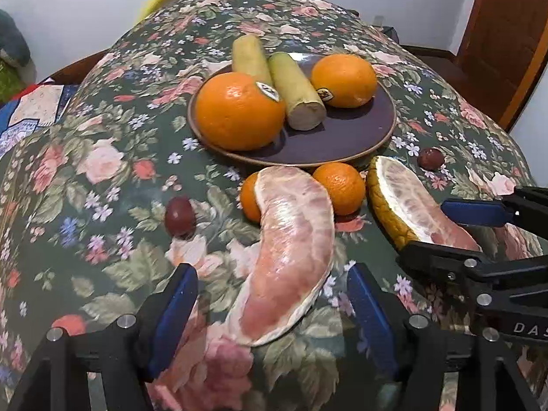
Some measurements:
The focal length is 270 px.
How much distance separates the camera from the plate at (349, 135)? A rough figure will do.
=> The camera's distance to the plate at (349, 135) comes out to 22 centimeters.
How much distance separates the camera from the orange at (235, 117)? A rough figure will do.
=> The camera's distance to the orange at (235, 117) comes out to 17 centimeters.
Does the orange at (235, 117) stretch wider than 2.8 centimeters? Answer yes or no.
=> yes
